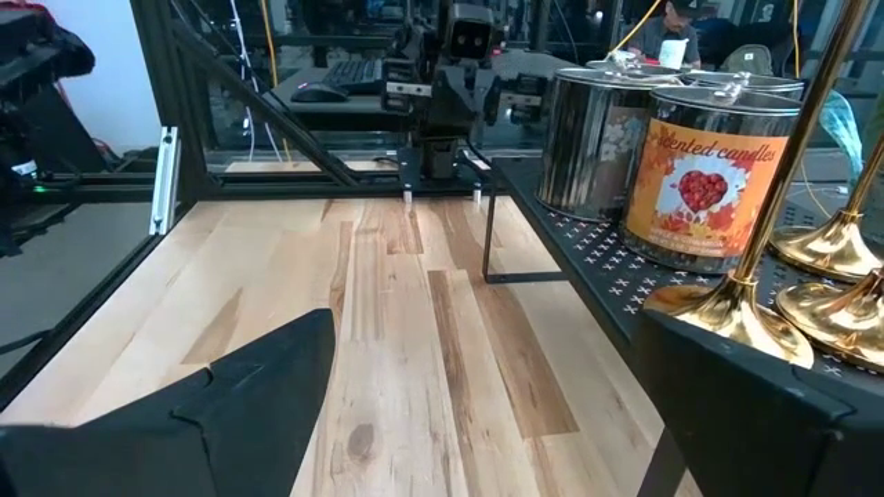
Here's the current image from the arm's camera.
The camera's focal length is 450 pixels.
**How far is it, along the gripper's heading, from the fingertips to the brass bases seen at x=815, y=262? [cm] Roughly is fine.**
The brass bases seen at x=815, y=262 is 14 cm ahead.

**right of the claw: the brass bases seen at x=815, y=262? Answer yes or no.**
yes

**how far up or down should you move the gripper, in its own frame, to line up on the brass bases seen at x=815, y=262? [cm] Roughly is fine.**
It's 4 cm down.

